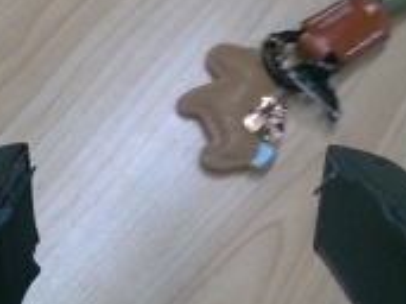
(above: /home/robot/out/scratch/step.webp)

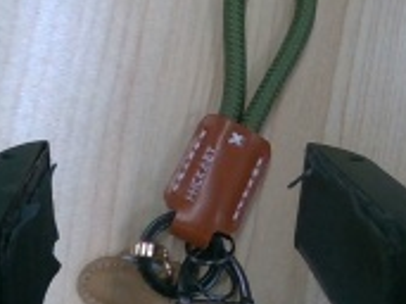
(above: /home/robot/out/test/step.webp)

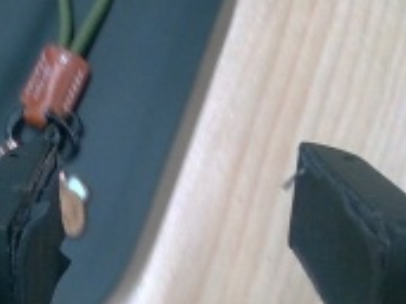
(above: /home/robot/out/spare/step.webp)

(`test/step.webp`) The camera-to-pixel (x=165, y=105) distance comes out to 0.175 m.
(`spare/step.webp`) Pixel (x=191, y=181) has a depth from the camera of 0.252 m.
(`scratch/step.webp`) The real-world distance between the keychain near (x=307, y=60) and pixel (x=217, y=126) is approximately 0.048 m.
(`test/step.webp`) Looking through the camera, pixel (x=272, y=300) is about 0.171 m away.
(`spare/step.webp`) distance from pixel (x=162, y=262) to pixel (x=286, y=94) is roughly 0.104 m
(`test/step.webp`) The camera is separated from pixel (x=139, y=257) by 0.160 m.
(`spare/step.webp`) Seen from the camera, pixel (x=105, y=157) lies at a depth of 0.250 m.
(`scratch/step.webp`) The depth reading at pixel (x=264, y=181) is 0.192 m.
